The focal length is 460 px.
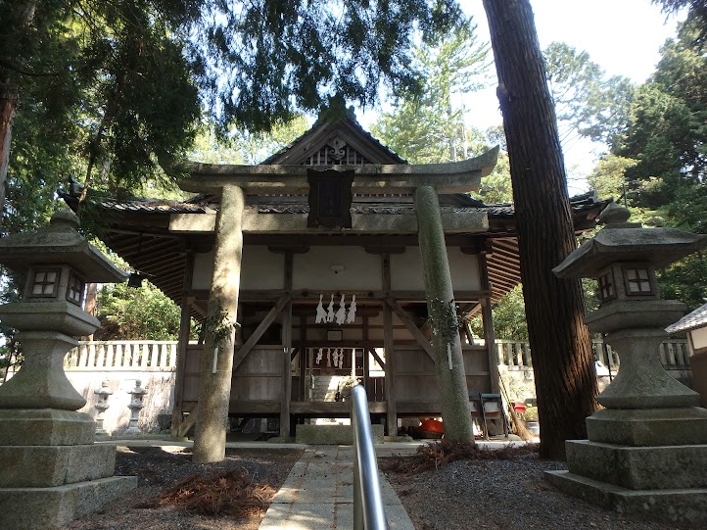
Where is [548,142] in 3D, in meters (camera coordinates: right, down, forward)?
(2.21, -1.39, 5.36)

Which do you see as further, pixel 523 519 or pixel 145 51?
pixel 145 51

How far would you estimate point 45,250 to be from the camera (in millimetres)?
3575

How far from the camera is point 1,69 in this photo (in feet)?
14.8

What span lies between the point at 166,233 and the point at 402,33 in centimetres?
554

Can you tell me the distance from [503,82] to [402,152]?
17428mm

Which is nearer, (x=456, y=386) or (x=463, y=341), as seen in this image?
(x=456, y=386)

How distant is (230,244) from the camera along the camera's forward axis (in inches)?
254

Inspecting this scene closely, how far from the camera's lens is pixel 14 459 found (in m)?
3.00

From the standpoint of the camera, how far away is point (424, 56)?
72.3ft

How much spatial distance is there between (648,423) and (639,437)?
12 cm

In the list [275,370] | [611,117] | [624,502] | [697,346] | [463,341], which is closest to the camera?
[624,502]

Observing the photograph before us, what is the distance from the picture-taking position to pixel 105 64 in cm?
462

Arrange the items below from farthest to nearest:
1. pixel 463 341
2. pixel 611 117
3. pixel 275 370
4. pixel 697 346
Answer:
pixel 611 117 → pixel 697 346 → pixel 463 341 → pixel 275 370

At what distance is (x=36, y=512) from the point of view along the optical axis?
2.82 metres

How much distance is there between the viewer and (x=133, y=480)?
388 cm

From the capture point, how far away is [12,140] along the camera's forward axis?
25.1ft

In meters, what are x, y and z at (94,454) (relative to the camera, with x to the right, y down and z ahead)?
(-2.00, 1.46, 3.50)

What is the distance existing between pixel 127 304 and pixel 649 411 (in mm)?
18423

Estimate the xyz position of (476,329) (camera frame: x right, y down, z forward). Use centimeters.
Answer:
(538, 285, 2052)

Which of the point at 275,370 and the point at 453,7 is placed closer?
the point at 453,7

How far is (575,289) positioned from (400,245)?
15.2ft

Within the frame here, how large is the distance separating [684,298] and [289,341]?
14264mm
